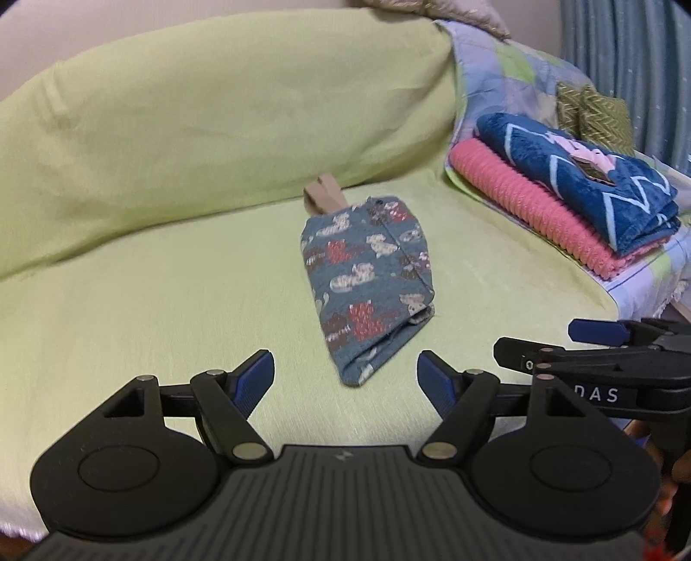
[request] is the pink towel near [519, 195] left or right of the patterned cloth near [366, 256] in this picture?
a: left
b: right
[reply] b
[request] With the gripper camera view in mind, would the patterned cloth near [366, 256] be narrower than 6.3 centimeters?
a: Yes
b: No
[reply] b
